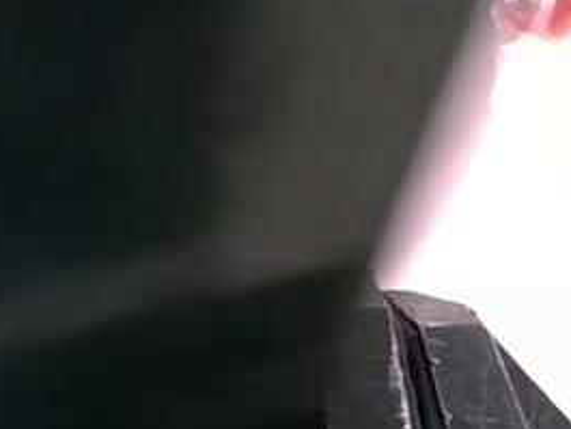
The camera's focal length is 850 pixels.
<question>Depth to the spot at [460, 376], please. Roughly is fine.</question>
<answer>0.07 m from the camera.</answer>
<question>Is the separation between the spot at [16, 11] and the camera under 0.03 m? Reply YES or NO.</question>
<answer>NO</answer>
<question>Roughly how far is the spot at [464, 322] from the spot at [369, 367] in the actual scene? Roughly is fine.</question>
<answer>Estimated: 0.01 m.</answer>
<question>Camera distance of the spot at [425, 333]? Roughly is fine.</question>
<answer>0.07 m from the camera.</answer>
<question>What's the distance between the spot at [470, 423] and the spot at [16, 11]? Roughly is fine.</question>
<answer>0.05 m</answer>
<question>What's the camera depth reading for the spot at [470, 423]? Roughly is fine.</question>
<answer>0.06 m or so.</answer>
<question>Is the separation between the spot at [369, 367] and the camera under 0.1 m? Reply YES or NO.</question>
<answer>YES</answer>
